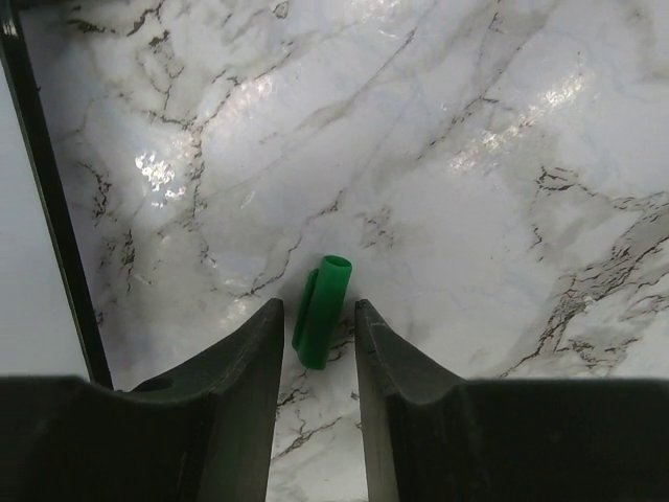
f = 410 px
Is distance camera to the surface at (497,81) smaller than 7 centimetres? no
In this picture, how far from the camera is the surface at (490,312)? 15 centimetres
Depth to the surface at (195,155), please. 13 centimetres
Looking at this photo, what's the depth of the surface at (349,87)? 13 centimetres
Looking at this photo, what's the depth of the surface at (420,147)? 13 centimetres
